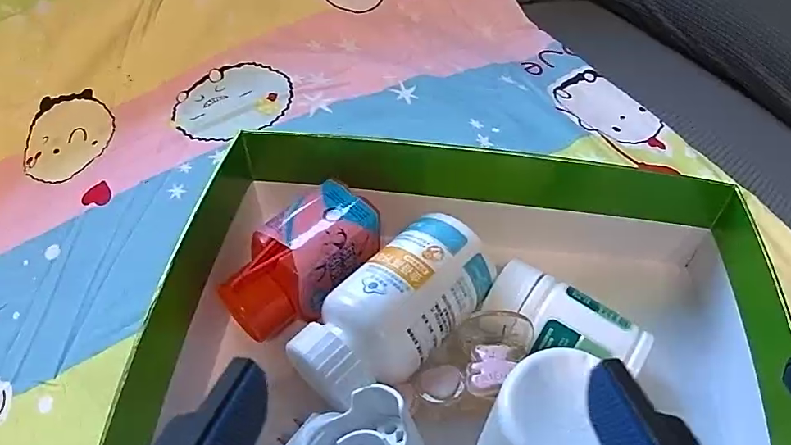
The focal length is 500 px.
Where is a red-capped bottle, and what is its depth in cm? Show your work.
Location: (301, 261)
Opposite edges: (242, 327), (356, 195)
Apparent span = sqrt((356 - 242)^2 + (327 - 195)^2) = 174 px
Real span: about 8.3 cm
Depth = focal length * real span / apparent span = 500 * 8.3 / 174 = 23.9 cm
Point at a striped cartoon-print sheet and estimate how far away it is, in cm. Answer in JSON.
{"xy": [22, 84], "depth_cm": 31.5}
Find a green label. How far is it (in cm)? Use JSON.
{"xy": [575, 318], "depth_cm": 22.0}
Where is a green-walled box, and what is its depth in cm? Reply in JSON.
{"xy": [489, 174], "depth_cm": 25.1}
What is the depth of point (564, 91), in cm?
43.7
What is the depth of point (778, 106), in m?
0.489
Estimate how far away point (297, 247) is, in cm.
22.1
